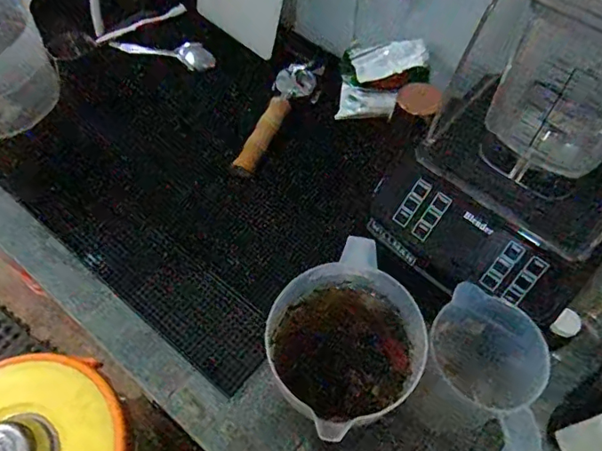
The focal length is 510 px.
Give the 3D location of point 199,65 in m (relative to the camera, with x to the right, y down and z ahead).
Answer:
(-0.182, -0.288, 0.906)

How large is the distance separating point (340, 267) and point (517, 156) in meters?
0.210

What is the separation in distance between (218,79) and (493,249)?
2.019 feet

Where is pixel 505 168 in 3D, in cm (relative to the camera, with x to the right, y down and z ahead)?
(20.2, -5.7, 49.8)

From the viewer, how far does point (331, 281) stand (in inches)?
17.50

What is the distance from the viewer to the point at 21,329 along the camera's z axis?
1.553 meters

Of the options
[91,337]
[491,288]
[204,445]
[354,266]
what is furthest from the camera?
[91,337]

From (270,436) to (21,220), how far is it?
54.6cm

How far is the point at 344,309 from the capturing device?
44.2 centimetres

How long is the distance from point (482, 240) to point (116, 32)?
30.18 inches

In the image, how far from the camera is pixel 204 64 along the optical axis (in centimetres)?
91.4

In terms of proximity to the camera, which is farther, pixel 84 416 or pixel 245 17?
pixel 245 17

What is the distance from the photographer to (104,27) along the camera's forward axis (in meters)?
0.980

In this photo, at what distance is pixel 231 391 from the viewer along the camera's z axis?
60.5cm

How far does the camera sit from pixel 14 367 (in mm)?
746

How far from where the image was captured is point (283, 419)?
1.929 ft

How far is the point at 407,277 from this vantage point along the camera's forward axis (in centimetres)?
53.8

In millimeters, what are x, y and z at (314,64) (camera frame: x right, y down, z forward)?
(21, -256, 801)

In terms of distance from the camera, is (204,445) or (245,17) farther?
(245,17)

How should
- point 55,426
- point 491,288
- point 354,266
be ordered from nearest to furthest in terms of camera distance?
point 354,266, point 491,288, point 55,426

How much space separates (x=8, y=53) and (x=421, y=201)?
1.678 feet

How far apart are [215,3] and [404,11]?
40.3cm

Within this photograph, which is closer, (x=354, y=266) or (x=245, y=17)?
(x=354, y=266)
